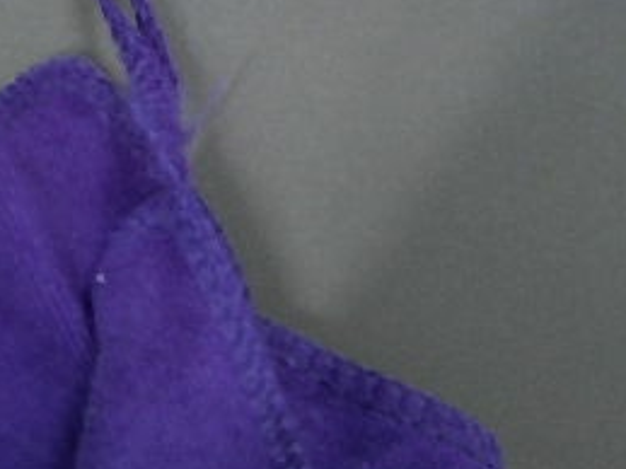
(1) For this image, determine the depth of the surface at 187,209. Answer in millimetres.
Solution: 183 mm.
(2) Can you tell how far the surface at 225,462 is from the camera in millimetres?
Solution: 171 mm.
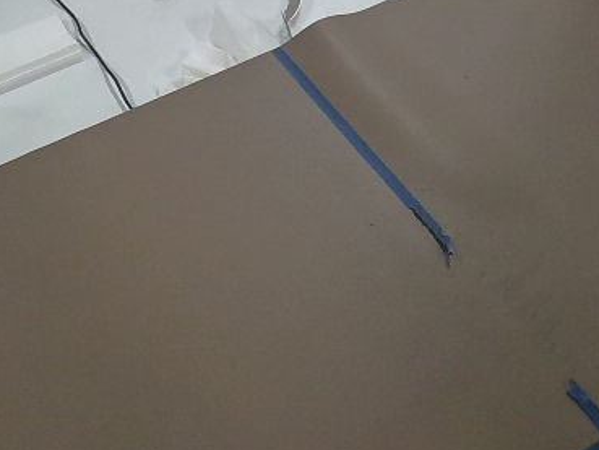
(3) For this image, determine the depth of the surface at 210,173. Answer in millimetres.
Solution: 589 mm.
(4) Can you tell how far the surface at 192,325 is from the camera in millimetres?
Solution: 517 mm.
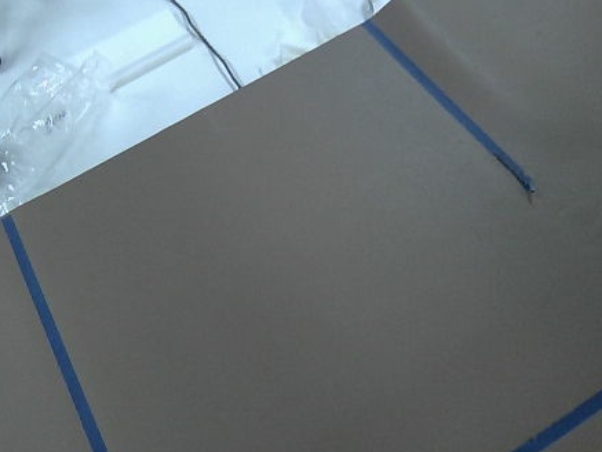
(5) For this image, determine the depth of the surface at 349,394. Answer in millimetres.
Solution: 475 mm.
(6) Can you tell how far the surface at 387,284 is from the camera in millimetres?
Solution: 515 mm.
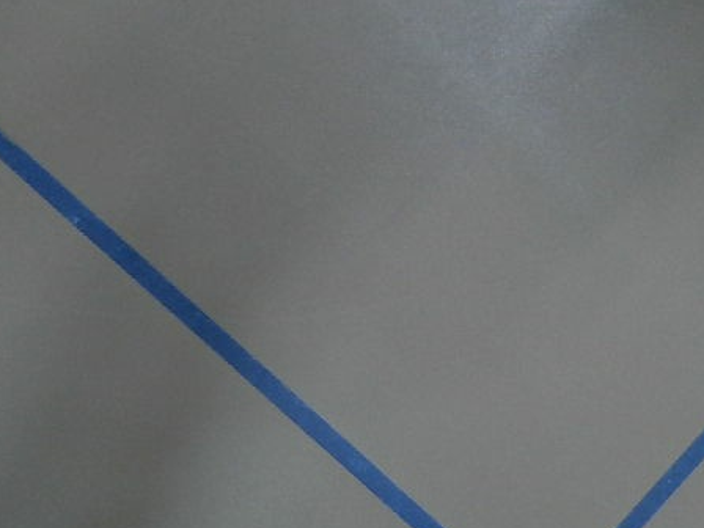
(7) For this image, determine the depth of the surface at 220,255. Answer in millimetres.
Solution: 327 mm.
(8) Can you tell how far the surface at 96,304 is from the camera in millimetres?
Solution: 323 mm.
